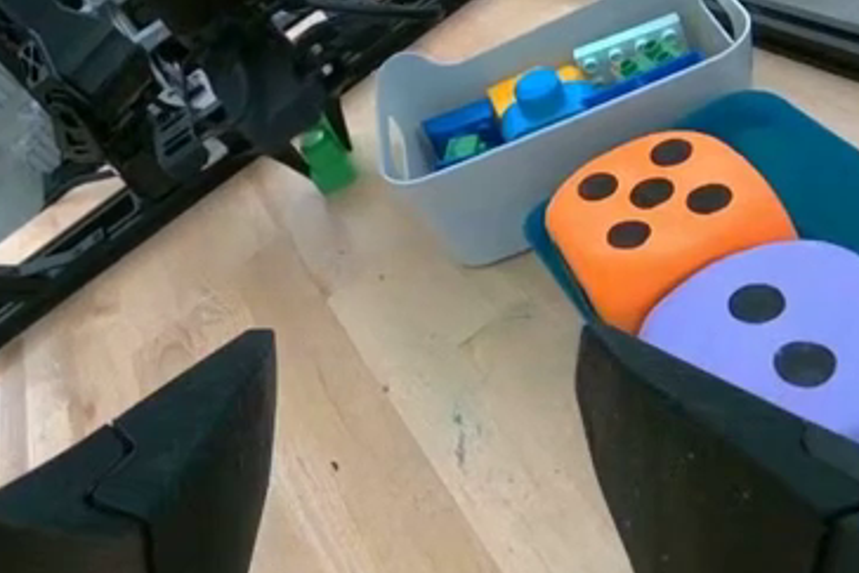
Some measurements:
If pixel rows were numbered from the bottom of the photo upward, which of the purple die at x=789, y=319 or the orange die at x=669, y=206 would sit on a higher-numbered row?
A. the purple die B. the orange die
B
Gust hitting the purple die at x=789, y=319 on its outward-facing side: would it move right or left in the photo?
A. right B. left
B
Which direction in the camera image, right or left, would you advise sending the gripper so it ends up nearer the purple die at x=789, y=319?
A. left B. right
B
